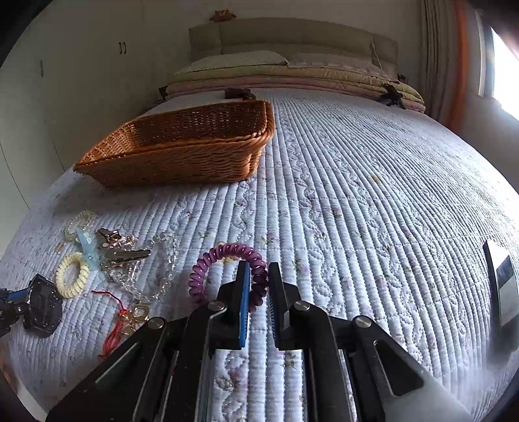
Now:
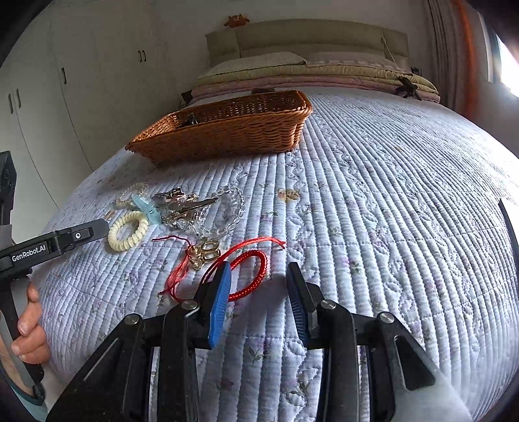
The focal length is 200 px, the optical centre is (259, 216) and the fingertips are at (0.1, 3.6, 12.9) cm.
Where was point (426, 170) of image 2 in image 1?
[405, 209]
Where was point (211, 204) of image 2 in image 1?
[144, 258]
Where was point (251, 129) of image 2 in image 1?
[196, 159]
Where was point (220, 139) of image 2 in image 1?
[164, 168]
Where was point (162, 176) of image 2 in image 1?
[109, 203]
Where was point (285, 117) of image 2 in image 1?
[235, 147]
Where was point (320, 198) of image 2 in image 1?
[265, 260]
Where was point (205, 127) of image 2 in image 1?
[148, 155]
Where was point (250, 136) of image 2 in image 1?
[197, 166]
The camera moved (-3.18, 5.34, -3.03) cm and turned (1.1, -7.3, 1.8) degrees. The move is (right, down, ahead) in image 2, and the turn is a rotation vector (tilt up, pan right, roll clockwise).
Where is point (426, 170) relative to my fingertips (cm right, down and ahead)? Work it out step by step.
Match in image 1: (405, 209)
Lens distortion: too large to triangulate
Depth ~ 19.7 cm
Right of the camera ~ 22.9 cm
Down from the camera ~ -6.3 cm
Offset = (right, down, depth) - fingertips = (22.9, -6.3, 19.7) - (0.1, 3.6, 12.9) = (22.8, -9.9, 6.8) cm
Between the fingers? no
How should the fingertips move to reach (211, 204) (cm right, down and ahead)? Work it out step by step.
Match in image 1: (144, 258)
Lens distortion: large, but it mostly cancels out here
Corrected for the turn = (144, 258) rotated by (-1.1, 7.3, -1.8) degrees = (177, 262)
Shift in y = 262 - 204 = 58 px
Pixels from centre = 262 - 216 = 46 px
Depth = (focal length * move down - pixels from centre * move ahead) / shift = (200 * 5.34 - 46 * (-3.03)) / 58 = (1068 - (-139.38)) / 58 = 1207.38 / 58 = 20.8 cm
Right of the camera = (x - centre x) * depth / focal length = (211 - 259) * 20.8 / 200 = -5.0 cm
Down from the camera = (y - centre y) * depth / focal length = (204 - 216) * 20.8 / 200 = -1.2 cm
Offset = (right, down, depth) - fingertips = (-5.0, -1.2, 20.8) - (0.1, 3.6, 12.9) = (-5.1, -4.8, 7.9) cm
Between the fingers? no
